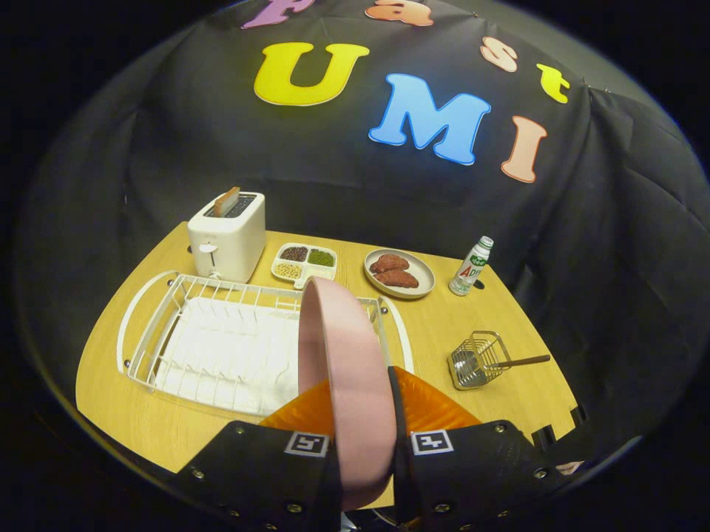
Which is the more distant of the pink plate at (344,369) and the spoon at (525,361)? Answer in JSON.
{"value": "spoon"}

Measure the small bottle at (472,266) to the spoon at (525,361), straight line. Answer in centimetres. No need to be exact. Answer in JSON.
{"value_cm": 33}

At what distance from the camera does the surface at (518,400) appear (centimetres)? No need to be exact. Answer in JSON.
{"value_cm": 33}

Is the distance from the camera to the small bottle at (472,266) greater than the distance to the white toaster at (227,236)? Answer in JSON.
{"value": true}

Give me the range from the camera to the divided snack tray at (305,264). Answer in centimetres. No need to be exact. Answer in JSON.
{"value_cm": 60}

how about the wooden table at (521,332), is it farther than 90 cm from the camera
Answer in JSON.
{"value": false}

